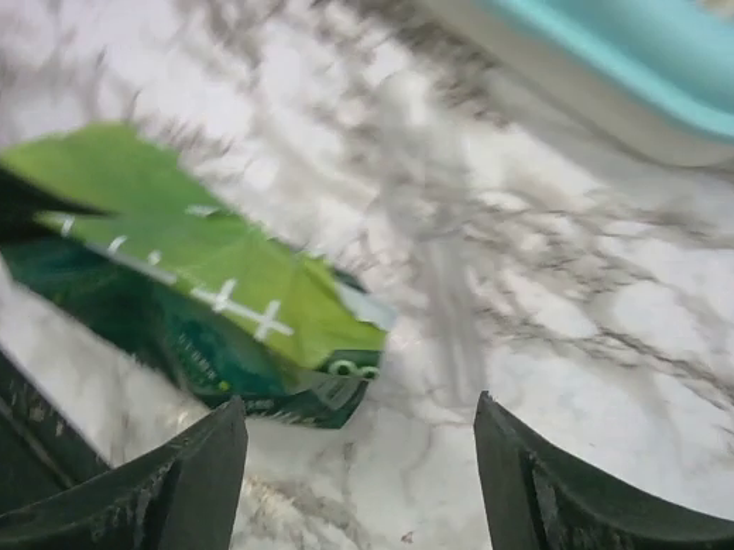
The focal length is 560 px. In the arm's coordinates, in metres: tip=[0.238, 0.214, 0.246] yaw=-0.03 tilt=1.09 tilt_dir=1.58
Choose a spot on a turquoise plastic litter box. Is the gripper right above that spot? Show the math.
Turquoise plastic litter box: pixel (692, 85)
Spot straight below the gripper: (400, 443)
Error right in the picture: about 0.169 m
Error up in the picture: about 0.190 m
Picture right, in the arm's axes = (cos(yaw), sin(yaw)) = (cos(-0.03), sin(-0.03)) = (1.000, -0.030)
Picture up, in the arm's axes = (-sin(yaw), cos(yaw)) = (0.030, 1.000)
Move = error right * picture right + error up * picture up = 0.169 * (1.000, -0.030) + 0.190 * (0.030, 1.000) = (0.175, 0.185) m
Target = tip + move = (0.238, 0.214) + (0.175, 0.185) = (0.413, 0.399) m
Length of the move = sqrt(0.175^2 + 0.185^2) = 0.255 m
Lined up (within 0.02 m)? 0.255 >= 0.02, so no
